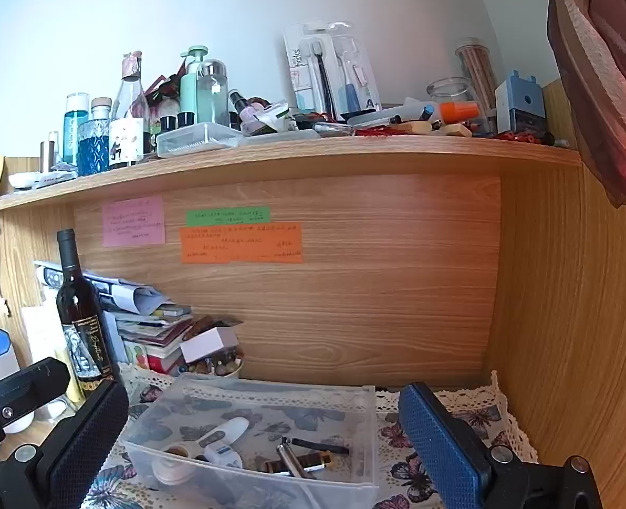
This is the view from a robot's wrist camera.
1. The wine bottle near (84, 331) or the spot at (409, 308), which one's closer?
the wine bottle near (84, 331)
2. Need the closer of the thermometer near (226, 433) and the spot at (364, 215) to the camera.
the thermometer near (226, 433)
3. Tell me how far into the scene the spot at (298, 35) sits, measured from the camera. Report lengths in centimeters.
around 40.0 centimetres
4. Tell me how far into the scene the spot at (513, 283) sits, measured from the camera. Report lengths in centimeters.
around 39.6 centimetres
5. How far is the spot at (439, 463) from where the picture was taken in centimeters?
around 7.5 centimetres
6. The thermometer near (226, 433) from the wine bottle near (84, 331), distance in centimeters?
around 24.4 centimetres
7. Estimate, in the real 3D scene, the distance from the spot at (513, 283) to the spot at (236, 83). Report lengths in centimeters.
around 52.7 centimetres
